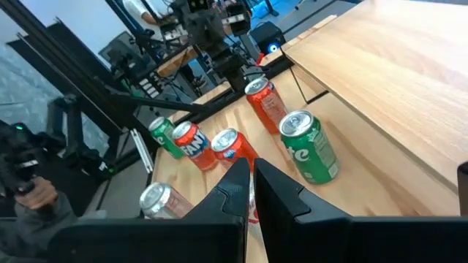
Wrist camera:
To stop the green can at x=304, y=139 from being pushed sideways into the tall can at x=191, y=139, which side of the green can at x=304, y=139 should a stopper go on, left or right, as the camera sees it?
left
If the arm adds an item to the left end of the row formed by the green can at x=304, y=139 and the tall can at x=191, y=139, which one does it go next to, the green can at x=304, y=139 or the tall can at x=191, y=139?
the tall can
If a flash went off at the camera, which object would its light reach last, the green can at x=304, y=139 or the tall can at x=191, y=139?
the tall can
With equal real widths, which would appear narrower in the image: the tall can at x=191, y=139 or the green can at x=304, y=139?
the tall can
